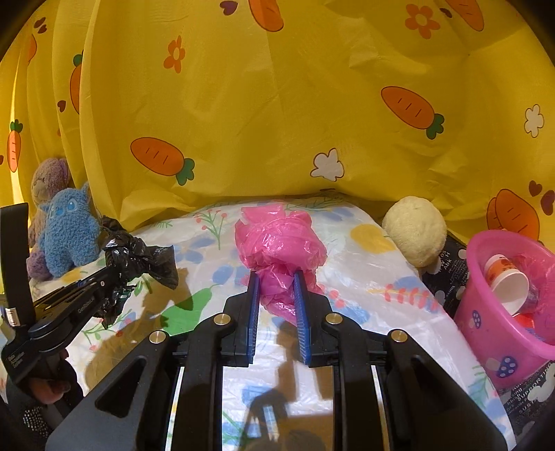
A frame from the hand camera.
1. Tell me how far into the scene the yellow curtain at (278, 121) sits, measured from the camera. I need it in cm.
30.3 centimeters.
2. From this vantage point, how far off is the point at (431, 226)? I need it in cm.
31.4 centimeters.
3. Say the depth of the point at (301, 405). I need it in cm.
13.9 centimeters.
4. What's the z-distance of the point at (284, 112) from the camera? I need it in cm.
29.0 centimeters.
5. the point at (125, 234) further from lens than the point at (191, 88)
No.
